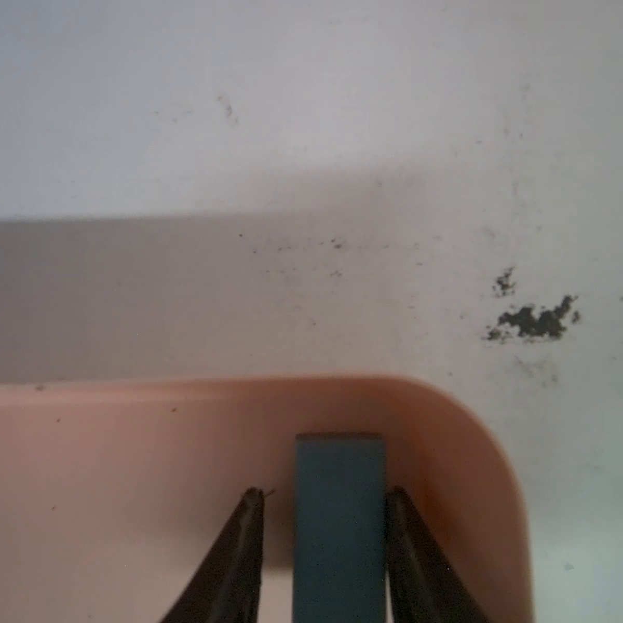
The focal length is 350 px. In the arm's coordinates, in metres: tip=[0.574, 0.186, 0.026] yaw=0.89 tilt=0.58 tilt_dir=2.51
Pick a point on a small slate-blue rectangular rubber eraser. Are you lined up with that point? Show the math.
Small slate-blue rectangular rubber eraser: pixel (340, 487)
Going straight down, the gripper lands at: (327, 508)
Gap right in the picture: about 0.003 m
Gap up in the picture: about 0.006 m
Picture right, in the arm's axes = (cos(yaw), sin(yaw)) = (cos(0.89), sin(0.89)) = (0.629, 0.777)
Picture up, in the arm's axes = (-sin(yaw), cos(yaw)) = (-0.777, 0.629)
Move = gap right * picture right + gap up * picture up = 0.003 * (0.629, 0.777) + 0.006 * (-0.777, 0.629) = (-0.003, 0.006) m
New position = tip + move = (0.574, 0.186) + (-0.003, 0.006) = (0.571, 0.192) m
Distance to move = sqrt((-0.003)^2 + 0.006^2) = 0.007 m
Lined up (within 0.02 m)? 0.007 < 0.02, so yes
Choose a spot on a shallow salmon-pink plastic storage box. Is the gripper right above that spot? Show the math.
Shallow salmon-pink plastic storage box: pixel (25, 502)
Going straight down, the gripper lands at: (327, 508)
Gap right in the picture: about -0.088 m
Gap up in the picture: about -0.002 m
Picture right, in the arm's axes = (cos(yaw), sin(yaw)) = (cos(0.89), sin(0.89)) = (0.629, 0.777)
Picture up, in the arm's axes = (-sin(yaw), cos(yaw)) = (-0.777, 0.629)
Move = gap right * picture right + gap up * picture up = -0.088 * (0.629, 0.777) + (-0.002) * (-0.777, 0.629) = (-0.054, -0.070) m
New position = tip + move = (0.574, 0.186) + (-0.054, -0.070) = (0.520, 0.116) m
Distance to move = sqrt((-0.054)^2 + (-0.070)^2) = 0.088 m
Lined up (within 0.02 m)? 0.088 >= 0.02, so no
